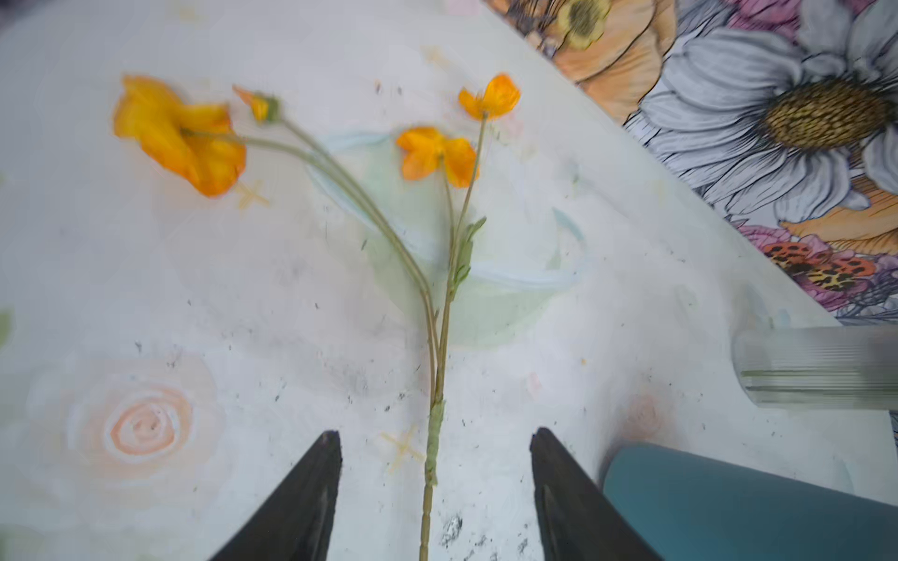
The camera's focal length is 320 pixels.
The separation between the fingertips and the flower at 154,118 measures 22.0 centimetres.
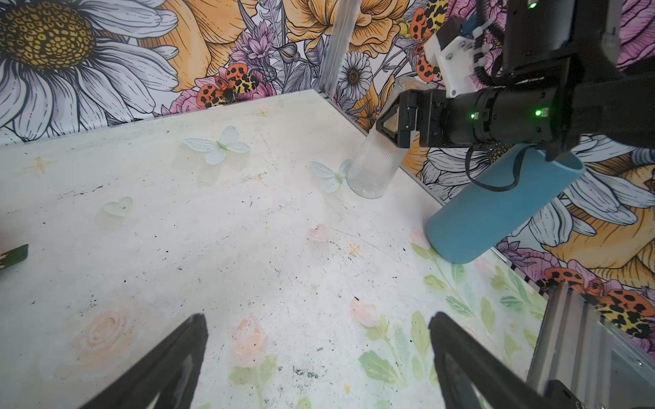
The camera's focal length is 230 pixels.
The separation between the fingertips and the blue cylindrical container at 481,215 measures 36.1 centimetres.
